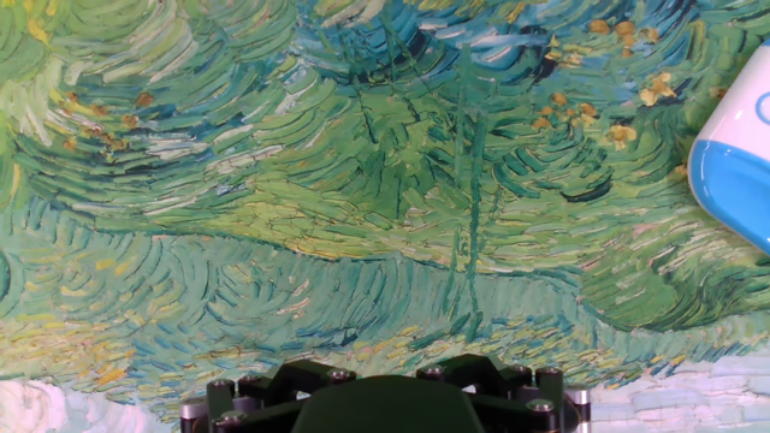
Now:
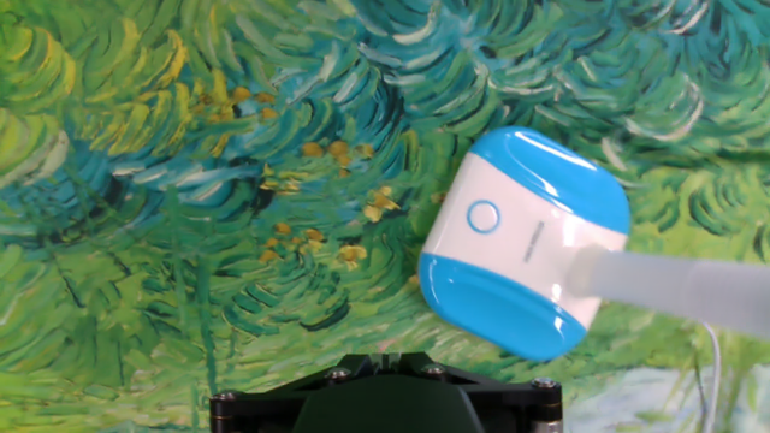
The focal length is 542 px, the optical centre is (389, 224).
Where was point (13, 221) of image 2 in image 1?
[332, 58]
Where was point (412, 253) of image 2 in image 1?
[682, 143]
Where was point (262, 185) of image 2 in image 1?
[547, 55]
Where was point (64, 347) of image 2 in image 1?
[355, 175]
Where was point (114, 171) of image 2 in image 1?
[421, 25]
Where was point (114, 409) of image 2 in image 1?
[387, 238]
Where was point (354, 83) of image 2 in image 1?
out of view
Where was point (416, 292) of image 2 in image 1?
[681, 183]
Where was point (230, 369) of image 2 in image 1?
[491, 223]
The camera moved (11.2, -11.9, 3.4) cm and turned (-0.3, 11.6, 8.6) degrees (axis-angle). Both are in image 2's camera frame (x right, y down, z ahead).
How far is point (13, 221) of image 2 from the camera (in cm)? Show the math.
In image 1: (332, 58)
Lens distortion: small
With the camera's turn undone = (332, 58) rotated by (0.3, -11.6, -8.6) degrees = (191, 66)
Disparity in x = 191 - 13 = 178 px
Pixels from centre = 191 - 389 = -198 px
Depth = (focal length * move right - pixels from centre * move ahead) / disparity = (542 * 11.2 - (-198) * 3.4) / 178 = (6070.4 - (-673.2)) / 178 = 6743.6 / 178 = 37.9 cm
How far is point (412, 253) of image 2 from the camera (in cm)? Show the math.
In image 1: (682, 143)
Lens distortion: small
With the camera's turn undone = (682, 143) rotated by (0.3, -11.6, -8.6) degrees = (539, 115)
Disparity in y = 115 - 253 = -138 px
Pixels from centre = 115 - 224 = -109 px
Depth = (focal length * move down - pixels from centre * move ahead) / disparity = (542 * (-11.9) - (-109) * 3.4) / (-138) = (-6449.8 - (-370.6)) / (-138) = -6079.2 / (-138) = 44.1 cm
